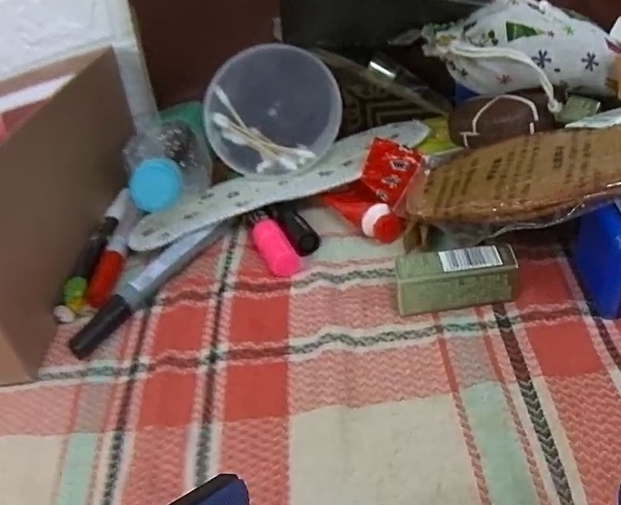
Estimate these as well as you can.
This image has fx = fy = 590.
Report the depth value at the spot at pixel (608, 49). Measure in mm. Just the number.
332

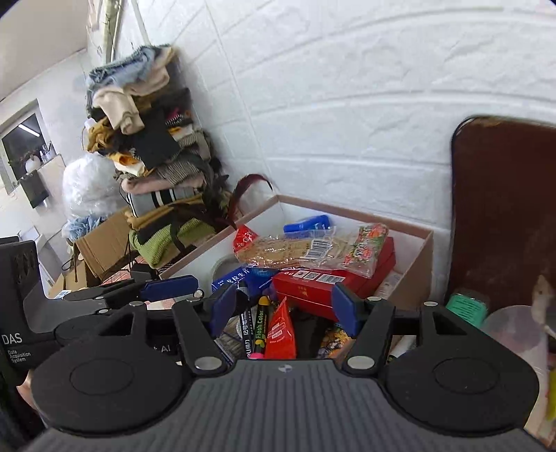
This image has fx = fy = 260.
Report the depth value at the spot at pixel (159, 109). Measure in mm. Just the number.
466

